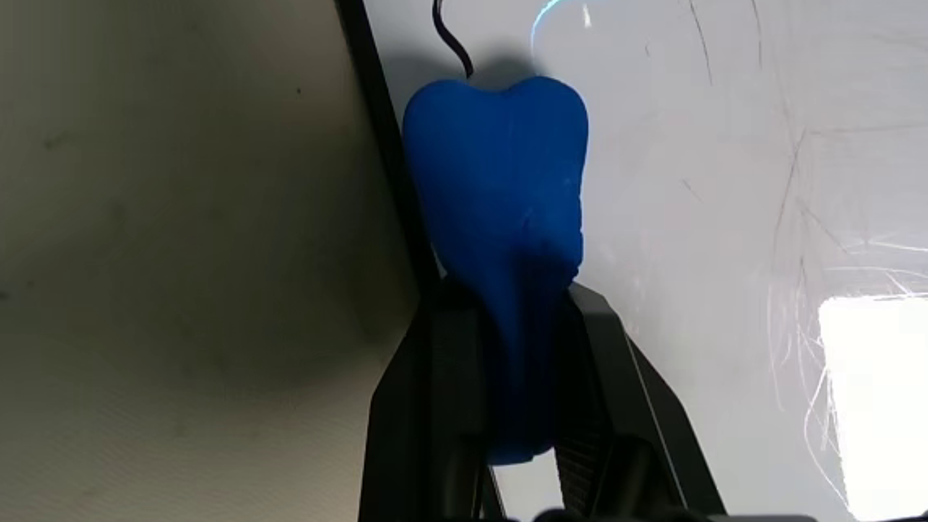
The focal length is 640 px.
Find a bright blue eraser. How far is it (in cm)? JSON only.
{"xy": [496, 207], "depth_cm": 11.8}
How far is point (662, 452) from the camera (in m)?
0.084
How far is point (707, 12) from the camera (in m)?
0.137
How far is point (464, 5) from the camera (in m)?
0.134
